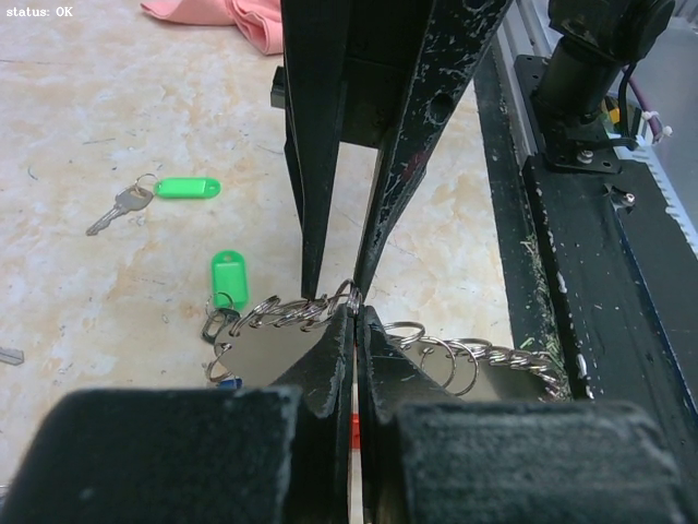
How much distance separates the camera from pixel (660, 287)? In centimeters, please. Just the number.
30.7
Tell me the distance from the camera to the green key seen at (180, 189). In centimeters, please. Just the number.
32.1
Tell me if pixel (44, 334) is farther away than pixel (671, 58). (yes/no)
no
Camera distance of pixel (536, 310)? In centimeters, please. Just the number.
31.1
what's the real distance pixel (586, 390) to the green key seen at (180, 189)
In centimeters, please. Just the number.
31.1
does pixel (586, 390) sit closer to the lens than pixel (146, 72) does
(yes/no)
yes
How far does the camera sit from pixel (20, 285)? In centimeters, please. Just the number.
26.5
